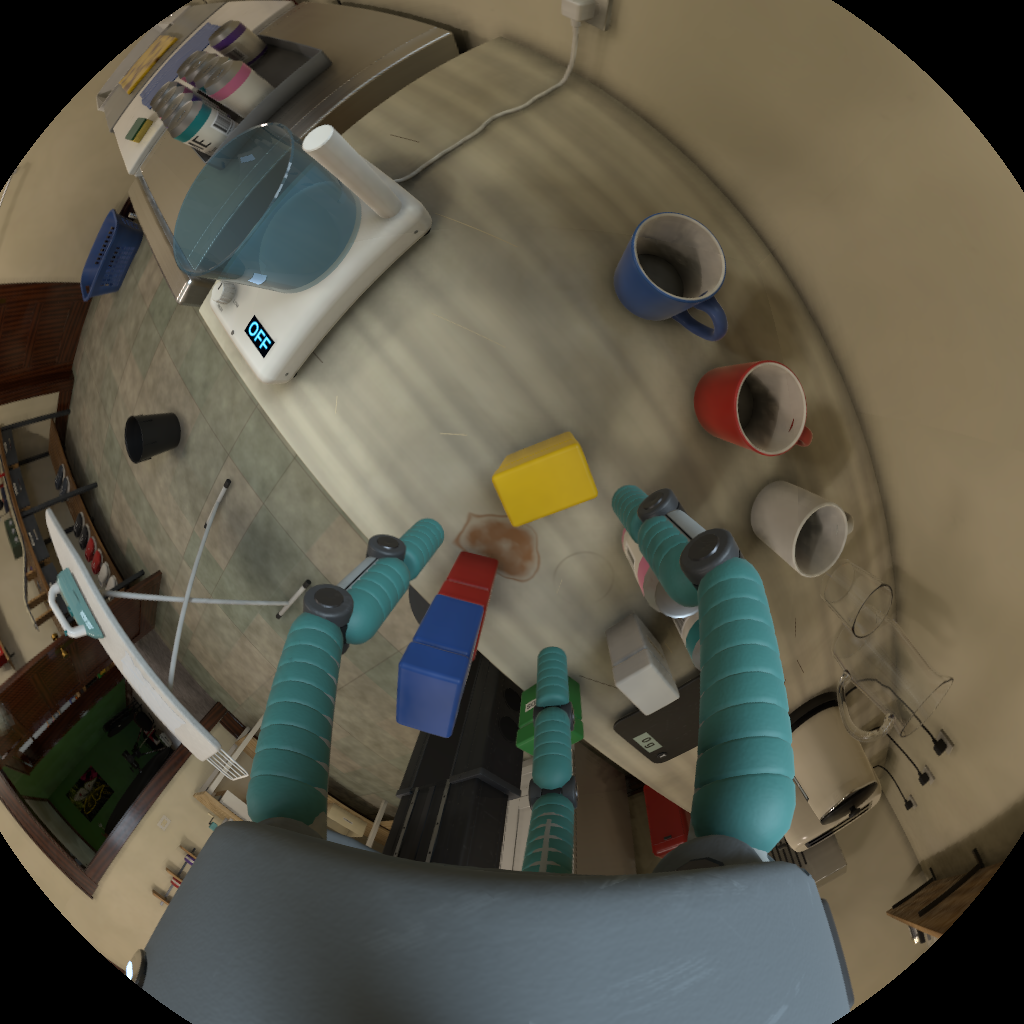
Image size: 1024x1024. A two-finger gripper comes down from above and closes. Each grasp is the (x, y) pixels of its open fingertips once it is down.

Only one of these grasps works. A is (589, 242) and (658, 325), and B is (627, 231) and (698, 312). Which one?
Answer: B

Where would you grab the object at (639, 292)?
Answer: [[615, 256], [681, 317]]

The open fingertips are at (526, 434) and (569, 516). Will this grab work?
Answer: Yes

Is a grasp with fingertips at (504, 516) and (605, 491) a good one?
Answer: Yes

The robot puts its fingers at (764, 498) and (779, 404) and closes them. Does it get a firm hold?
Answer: No

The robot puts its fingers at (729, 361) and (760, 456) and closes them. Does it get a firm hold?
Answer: Yes

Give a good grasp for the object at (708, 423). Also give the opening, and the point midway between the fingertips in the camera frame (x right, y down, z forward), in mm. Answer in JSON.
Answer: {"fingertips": [[750, 456], [755, 356]], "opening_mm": 90, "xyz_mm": [214, -93, 263]}

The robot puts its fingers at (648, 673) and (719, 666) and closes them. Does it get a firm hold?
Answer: No

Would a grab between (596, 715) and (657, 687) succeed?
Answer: No

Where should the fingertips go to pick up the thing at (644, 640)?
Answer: [[614, 690], [674, 651]]

